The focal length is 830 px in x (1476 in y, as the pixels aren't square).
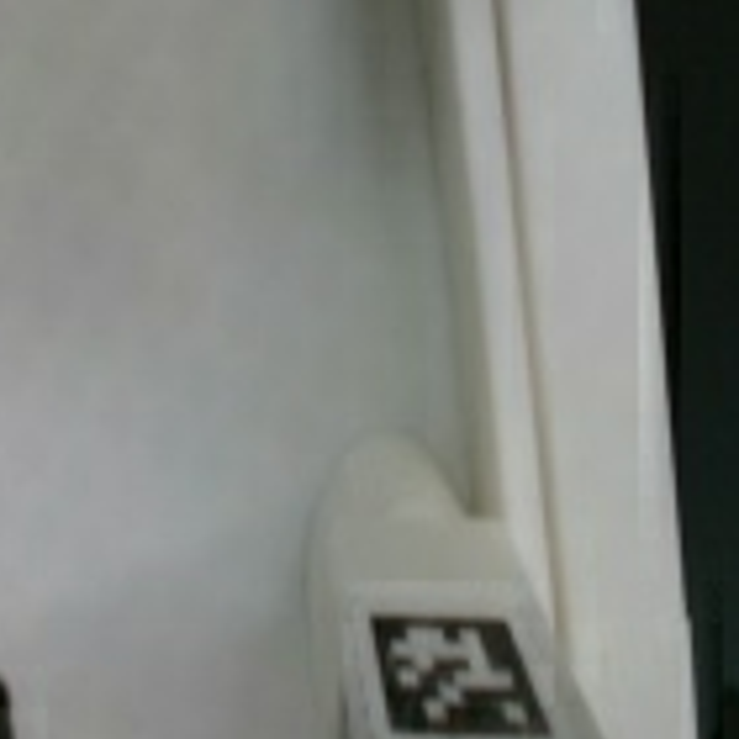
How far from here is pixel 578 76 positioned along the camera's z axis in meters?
0.133

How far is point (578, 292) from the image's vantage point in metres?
0.138

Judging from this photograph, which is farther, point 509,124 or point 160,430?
point 160,430

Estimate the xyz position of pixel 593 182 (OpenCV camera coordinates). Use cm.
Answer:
(3.6, -1.7, 13.6)

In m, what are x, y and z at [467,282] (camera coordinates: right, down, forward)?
(0.017, -0.008, 0.143)

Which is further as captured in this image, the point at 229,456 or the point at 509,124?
the point at 229,456

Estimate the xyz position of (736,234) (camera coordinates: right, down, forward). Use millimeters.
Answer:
(71, -15, 169)

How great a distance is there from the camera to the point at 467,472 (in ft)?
0.537

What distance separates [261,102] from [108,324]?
0.037m

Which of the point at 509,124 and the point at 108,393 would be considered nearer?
the point at 509,124

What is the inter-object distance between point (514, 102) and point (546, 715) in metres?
0.055

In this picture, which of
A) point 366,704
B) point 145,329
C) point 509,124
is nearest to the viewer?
point 366,704

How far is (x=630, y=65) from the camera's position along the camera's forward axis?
13.4 centimetres

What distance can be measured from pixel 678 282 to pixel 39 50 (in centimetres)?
12.4

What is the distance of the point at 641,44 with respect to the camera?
6.35 inches

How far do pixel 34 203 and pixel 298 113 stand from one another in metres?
0.049

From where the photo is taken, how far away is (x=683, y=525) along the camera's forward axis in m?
0.176

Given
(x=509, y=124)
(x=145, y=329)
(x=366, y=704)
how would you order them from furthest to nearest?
(x=145, y=329) > (x=509, y=124) > (x=366, y=704)

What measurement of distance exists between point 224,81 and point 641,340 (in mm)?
76

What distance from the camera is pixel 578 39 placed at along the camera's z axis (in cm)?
13.2

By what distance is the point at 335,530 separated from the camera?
0.145 metres

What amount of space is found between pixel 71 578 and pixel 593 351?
99 millimetres

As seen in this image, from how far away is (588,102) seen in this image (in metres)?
0.134
